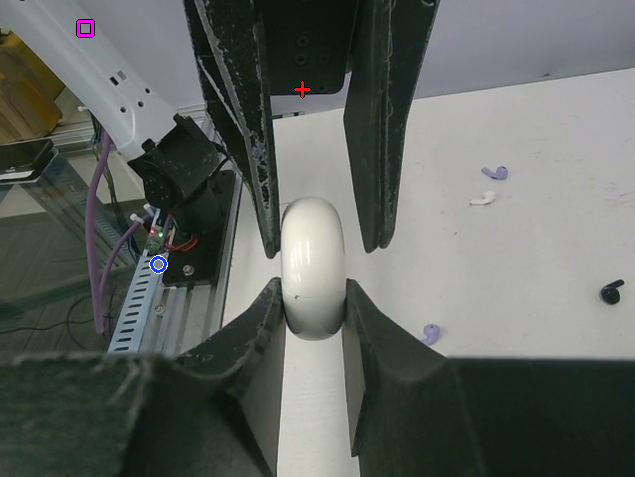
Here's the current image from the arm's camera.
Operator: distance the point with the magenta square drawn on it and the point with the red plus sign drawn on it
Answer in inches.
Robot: 12.1 inches
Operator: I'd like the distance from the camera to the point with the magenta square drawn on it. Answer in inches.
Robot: 13.9 inches
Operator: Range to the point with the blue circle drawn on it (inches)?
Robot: 19.6 inches
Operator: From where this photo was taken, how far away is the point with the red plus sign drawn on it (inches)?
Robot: 6.6 inches
